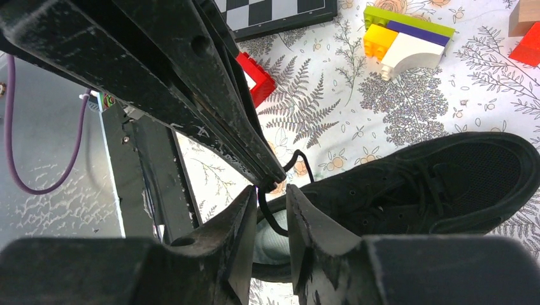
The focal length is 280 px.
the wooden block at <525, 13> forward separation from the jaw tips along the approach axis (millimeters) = 188
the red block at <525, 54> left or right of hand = right
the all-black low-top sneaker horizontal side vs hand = right
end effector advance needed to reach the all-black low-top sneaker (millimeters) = 38
